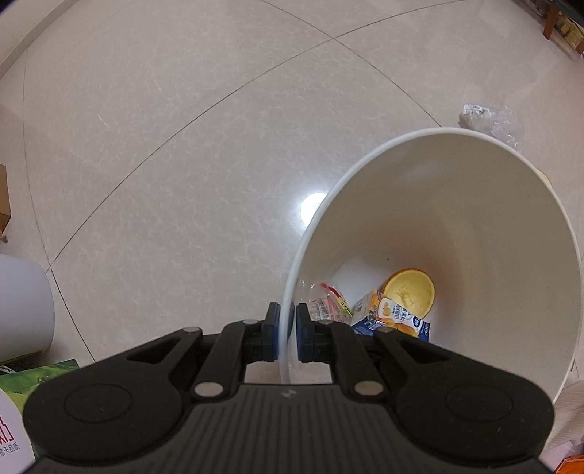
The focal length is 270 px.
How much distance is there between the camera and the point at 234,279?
390mm

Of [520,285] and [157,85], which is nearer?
[520,285]

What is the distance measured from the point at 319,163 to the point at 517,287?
327 millimetres

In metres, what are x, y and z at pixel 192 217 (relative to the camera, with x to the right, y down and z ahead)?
(-0.152, -0.044, 0.403)

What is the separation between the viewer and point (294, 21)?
0.462 meters

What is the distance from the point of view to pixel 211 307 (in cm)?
38.5

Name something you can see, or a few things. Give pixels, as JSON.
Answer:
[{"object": "clear wrapper", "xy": [327, 301]}, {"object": "round yellow lid", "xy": [411, 294]}, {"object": "juice carton", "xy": [392, 315]}, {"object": "white bin", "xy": [485, 204]}, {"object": "white cylinder", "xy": [22, 306]}]

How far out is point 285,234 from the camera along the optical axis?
398 millimetres

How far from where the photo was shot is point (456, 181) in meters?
0.172

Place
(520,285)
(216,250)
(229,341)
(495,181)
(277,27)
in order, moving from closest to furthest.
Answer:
(229,341), (495,181), (520,285), (216,250), (277,27)

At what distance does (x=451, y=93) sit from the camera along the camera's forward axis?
0.433 metres

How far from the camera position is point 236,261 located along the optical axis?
1.292 feet

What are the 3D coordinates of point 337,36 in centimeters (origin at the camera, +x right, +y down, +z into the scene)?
(10.2, -45.3, 45.5)

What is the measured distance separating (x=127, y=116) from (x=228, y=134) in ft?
0.780

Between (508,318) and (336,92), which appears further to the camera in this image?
(336,92)

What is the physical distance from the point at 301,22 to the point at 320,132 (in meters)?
0.322

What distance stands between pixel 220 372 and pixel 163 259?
37.3 cm

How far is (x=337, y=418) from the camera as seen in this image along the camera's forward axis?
5.1cm
